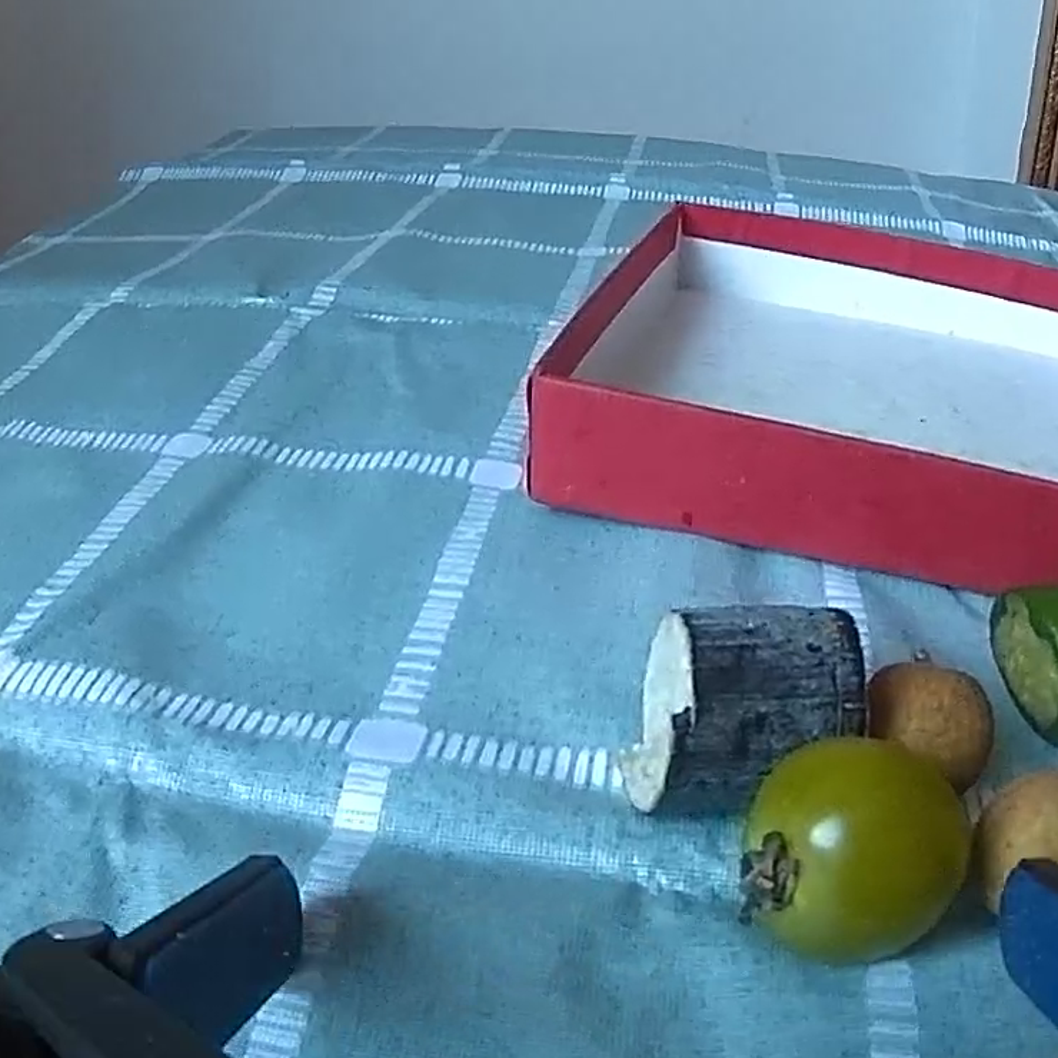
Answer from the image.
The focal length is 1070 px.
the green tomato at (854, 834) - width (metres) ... 0.033
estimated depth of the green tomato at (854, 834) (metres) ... 0.144
